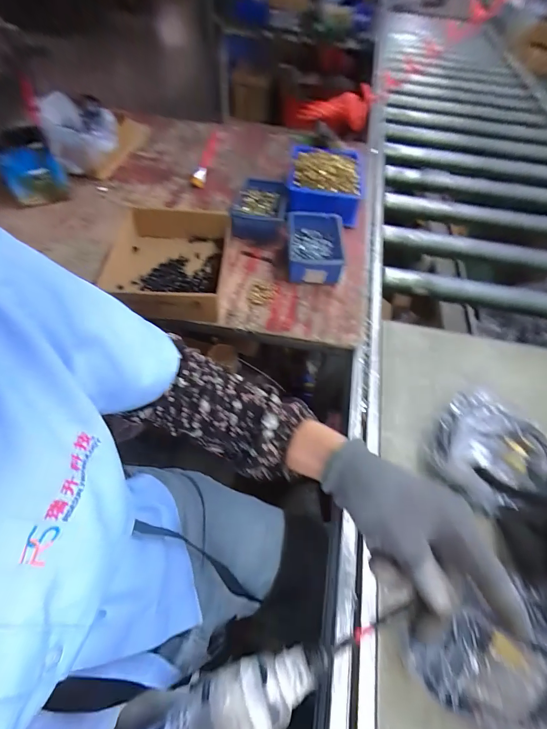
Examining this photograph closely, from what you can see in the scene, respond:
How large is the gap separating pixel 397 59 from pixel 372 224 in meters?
1.499

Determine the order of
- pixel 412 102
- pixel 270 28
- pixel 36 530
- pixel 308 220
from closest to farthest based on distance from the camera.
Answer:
pixel 36 530, pixel 308 220, pixel 412 102, pixel 270 28

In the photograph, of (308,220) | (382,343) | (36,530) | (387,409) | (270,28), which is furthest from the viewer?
(270,28)

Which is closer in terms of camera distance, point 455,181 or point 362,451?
point 362,451

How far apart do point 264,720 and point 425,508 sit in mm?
162

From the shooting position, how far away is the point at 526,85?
4.808ft

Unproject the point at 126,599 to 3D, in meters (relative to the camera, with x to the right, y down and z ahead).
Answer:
(-0.143, 0.229, 0.330)

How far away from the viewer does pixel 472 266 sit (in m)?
0.807

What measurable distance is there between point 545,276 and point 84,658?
1.054 m

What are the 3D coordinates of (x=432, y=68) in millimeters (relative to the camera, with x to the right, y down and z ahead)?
(724, -1351, 1549)

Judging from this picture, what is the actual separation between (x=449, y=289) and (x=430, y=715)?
0.627 meters

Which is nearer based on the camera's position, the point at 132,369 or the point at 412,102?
the point at 132,369

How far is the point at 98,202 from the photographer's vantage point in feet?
2.366

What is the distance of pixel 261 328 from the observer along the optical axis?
52.6 centimetres

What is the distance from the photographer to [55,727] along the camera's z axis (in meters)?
0.281

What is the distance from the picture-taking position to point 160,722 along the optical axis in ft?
0.693

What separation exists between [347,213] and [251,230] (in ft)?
0.649

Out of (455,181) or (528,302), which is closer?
(528,302)

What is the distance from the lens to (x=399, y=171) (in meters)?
0.940

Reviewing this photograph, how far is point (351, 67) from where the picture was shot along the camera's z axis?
1.762 m

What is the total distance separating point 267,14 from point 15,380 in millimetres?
2585

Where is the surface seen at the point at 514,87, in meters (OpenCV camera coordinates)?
(1.069, -1.229, 1.502)

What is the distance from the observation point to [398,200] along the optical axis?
857 millimetres
